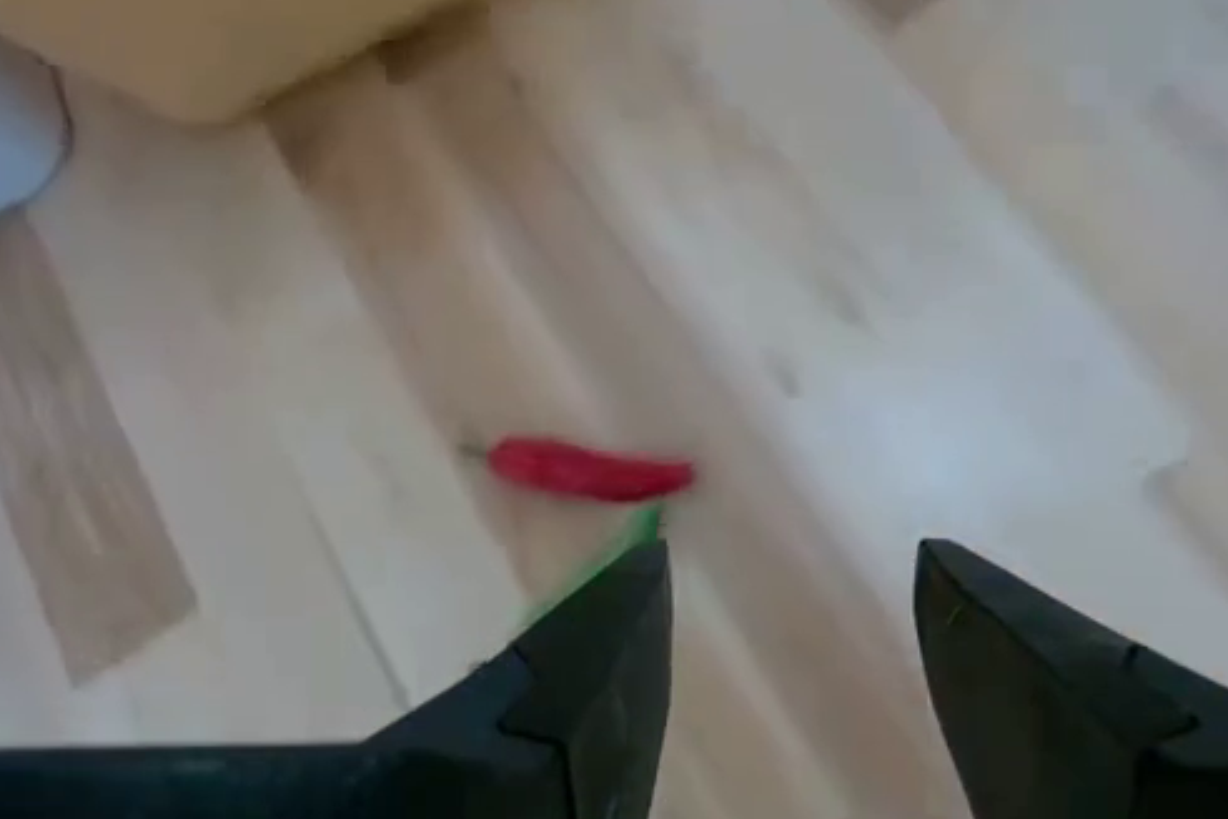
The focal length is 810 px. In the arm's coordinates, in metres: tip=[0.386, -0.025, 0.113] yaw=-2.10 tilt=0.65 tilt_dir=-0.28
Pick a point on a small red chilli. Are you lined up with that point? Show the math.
Small red chilli: pixel (560, 469)
Where the gripper would land if it went straight down: (837, 620)
Offset right in the picture ≈ -0.078 m
Offset up in the picture ≈ 0.042 m
Picture right, in the arm's axes = (cos(yaw), sin(yaw)) = (cos(-2.10), sin(-2.10)) = (-0.505, -0.863)
Picture up, in the arm's axes = (-sin(yaw), cos(yaw)) = (0.863, -0.505)
Move = offset right × picture right + offset up × picture up = -0.078 × (-0.505, -0.863) + 0.042 × (0.863, -0.505) = (0.076, 0.046) m
New position = tip + move = (0.386, -0.025) + (0.076, 0.046) = (0.462, 0.021) m
Length of the move = √(0.076² + 0.046²) = 0.089 m
Lined up (within 0.02 m)? 0.089 ≥ 0.02, so no
